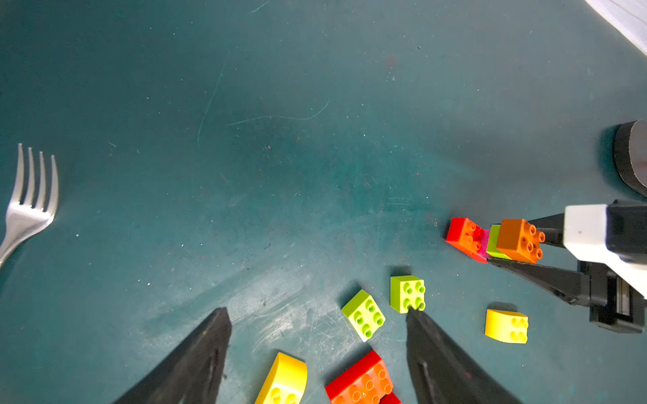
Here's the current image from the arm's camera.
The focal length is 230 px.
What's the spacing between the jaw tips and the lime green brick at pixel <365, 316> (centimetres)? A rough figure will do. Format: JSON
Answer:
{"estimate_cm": 16}
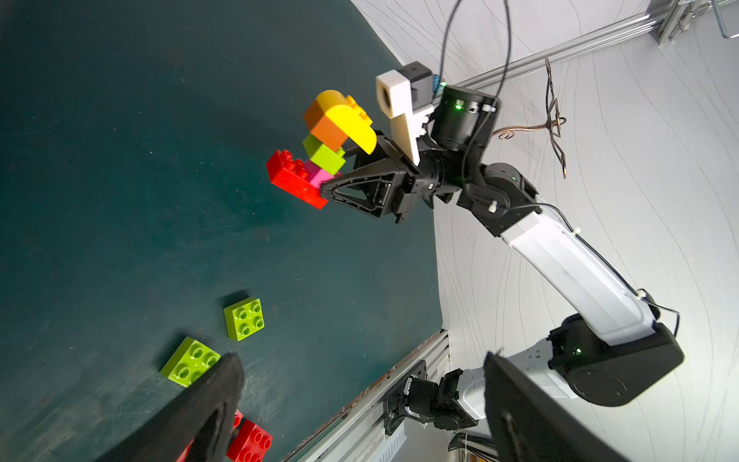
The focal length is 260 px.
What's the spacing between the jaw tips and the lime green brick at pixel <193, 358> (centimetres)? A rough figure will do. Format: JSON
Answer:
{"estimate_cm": 21}
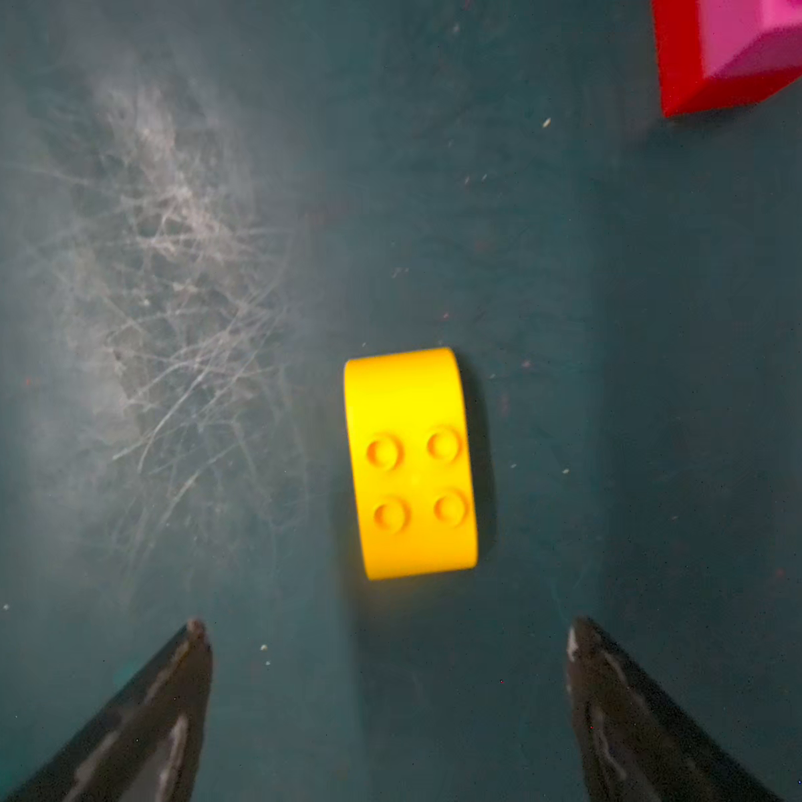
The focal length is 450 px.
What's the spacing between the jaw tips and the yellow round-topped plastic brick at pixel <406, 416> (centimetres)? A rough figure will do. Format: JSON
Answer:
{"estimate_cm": 6}
